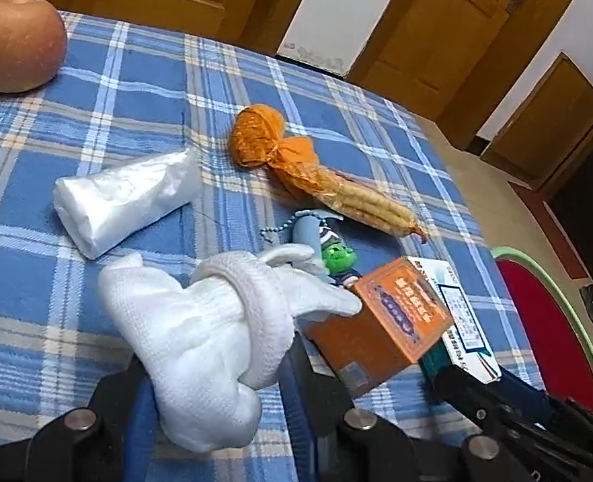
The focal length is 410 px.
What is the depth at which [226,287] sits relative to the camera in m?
0.114

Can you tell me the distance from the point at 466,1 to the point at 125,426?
7.474ft

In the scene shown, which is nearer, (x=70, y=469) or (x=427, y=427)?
(x=70, y=469)

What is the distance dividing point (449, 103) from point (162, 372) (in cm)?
252.0

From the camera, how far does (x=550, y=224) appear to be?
2.421 metres

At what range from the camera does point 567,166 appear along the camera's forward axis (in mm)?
2489

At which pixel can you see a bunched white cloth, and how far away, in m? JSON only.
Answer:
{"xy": [210, 336], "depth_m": 0.104}

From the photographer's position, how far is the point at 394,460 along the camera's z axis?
69mm

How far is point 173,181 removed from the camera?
7.40 inches

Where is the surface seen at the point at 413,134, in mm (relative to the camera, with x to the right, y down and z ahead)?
(132, -115, 434)

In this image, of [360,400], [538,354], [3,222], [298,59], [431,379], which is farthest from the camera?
[298,59]

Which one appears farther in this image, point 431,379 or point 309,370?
point 431,379

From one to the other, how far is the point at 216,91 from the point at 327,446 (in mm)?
285

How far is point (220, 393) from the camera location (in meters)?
0.099

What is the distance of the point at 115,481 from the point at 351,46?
180.4 cm

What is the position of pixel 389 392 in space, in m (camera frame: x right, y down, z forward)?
(0.050, 0.077, 0.201)

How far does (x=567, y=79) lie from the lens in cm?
197.9

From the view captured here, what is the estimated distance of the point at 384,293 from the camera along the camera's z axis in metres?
0.178
